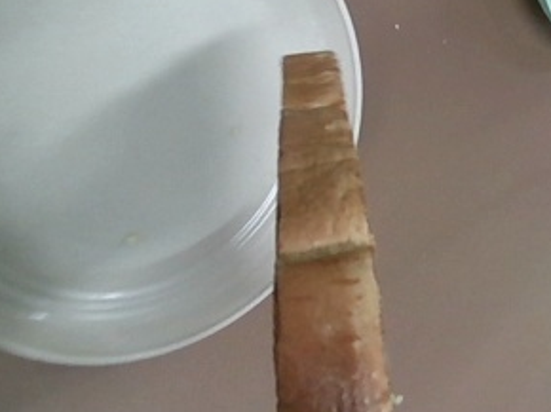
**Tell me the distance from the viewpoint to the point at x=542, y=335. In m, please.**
0.585 metres from the camera.

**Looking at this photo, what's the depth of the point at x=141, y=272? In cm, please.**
34.3 centimetres from the camera.

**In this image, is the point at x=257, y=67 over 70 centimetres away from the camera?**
Nope

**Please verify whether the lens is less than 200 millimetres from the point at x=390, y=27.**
Nope

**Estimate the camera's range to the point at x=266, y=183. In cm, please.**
Somewhere near 36.2 centimetres.

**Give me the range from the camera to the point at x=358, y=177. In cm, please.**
About 14.6 centimetres from the camera.

